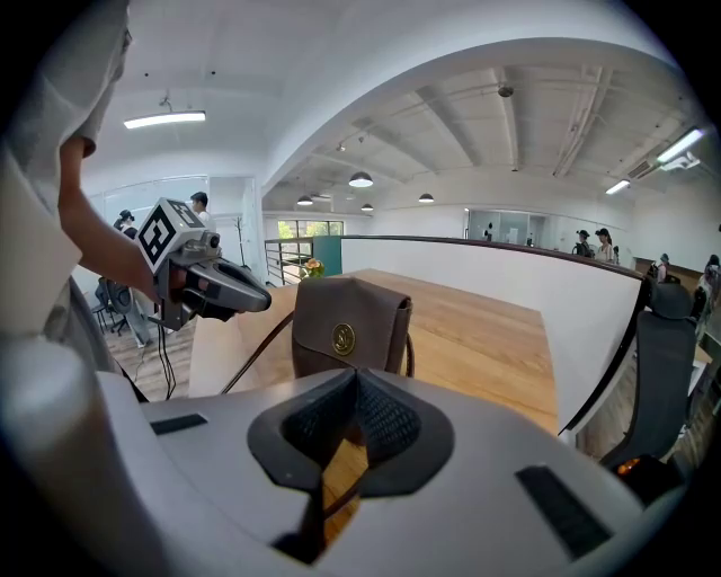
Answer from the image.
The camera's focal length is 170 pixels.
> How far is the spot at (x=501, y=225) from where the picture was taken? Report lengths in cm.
~498.5 cm
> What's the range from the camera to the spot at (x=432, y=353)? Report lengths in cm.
~36.0 cm
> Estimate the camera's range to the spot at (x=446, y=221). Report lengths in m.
~5.816 m
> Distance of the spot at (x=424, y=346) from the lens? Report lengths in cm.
~38.5 cm
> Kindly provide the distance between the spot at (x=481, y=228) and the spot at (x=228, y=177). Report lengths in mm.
~7858 mm
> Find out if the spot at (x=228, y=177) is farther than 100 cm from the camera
yes
